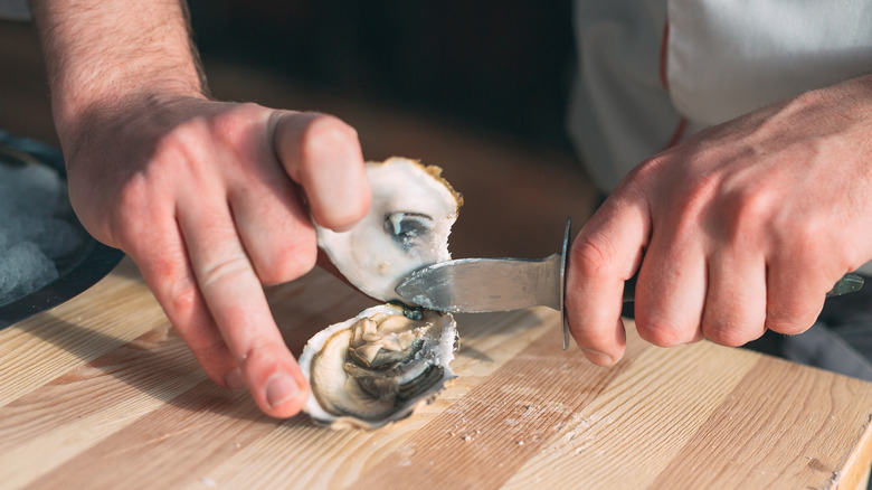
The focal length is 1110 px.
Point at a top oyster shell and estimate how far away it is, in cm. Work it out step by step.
Location: (395, 227)
Edges: (351, 283), (441, 169)
Apparent size = √((441 − 351)² + (283 − 169)²) = 145 px
Physical size ≈ 5.4 cm
Distance = focal length × physical size / apparent size = 1110 × 5.4 / 145 = 41.3 cm
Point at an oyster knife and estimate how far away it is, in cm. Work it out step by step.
Location: (512, 283)
Edges: (398, 286), (861, 283)
Apparent size = √((861 − 398)² + (286 − 283)²) = 463 px
Physical size ≈ 17.2 cm
Distance = focal length × physical size / apparent size = 1110 × 17.2 / 463 = 41.2 cm
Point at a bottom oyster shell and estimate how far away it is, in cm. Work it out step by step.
Location: (378, 366)
Edges: (306, 402), (456, 333)
Apparent size = √((456 − 306)² + (402 − 333)²) = 165 px
Physical size ≈ 5.9 cm
Distance = focal length × physical size / apparent size = 1110 × 5.9 / 165 = 39.7 cm
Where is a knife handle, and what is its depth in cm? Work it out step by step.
Location: (836, 289)
Edges: (624, 289), (861, 284)
Apparent size = √((861 − 624)² + (289 − 284)²) = 237 px
Physical size ≈ 8.5 cm
Distance = focal length × physical size / apparent size = 1110 × 8.5 / 237 = 39.8 cm
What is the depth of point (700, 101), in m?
0.52
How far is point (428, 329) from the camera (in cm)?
41.7
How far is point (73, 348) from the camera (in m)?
0.43
